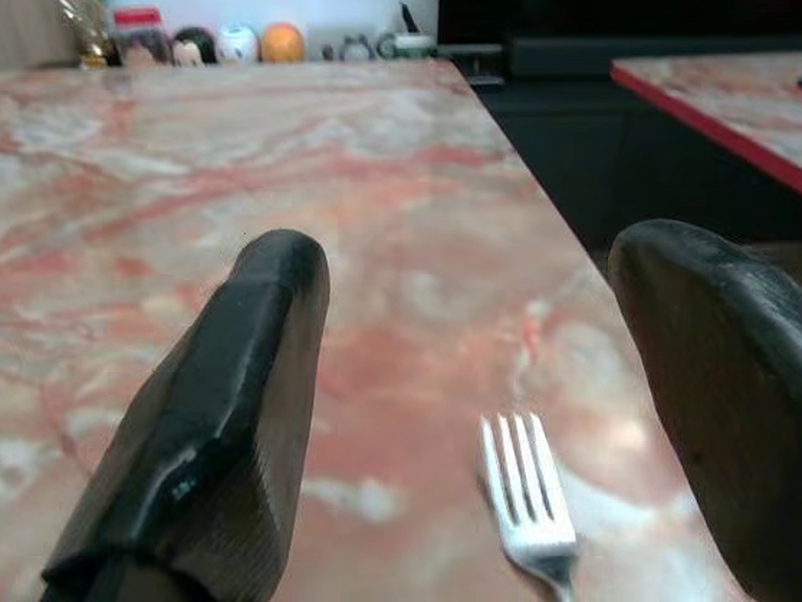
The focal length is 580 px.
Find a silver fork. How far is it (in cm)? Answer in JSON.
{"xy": [529, 510], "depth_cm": 19.7}
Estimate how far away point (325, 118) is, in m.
0.59
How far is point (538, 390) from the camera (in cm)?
25.1
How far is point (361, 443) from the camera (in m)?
0.23
